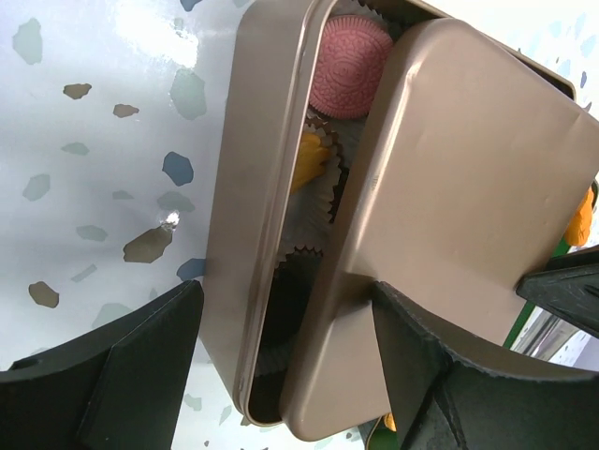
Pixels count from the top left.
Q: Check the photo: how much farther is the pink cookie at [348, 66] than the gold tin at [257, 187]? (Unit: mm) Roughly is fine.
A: 24mm
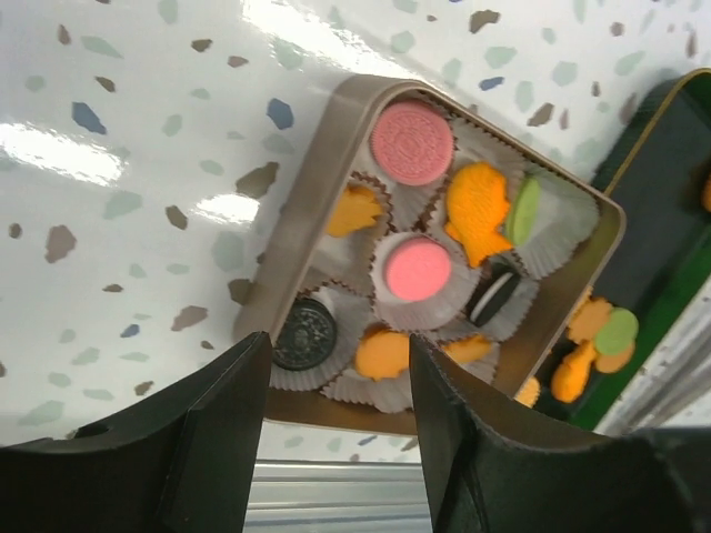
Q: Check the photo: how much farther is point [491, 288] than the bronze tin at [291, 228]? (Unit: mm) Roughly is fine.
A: 63mm
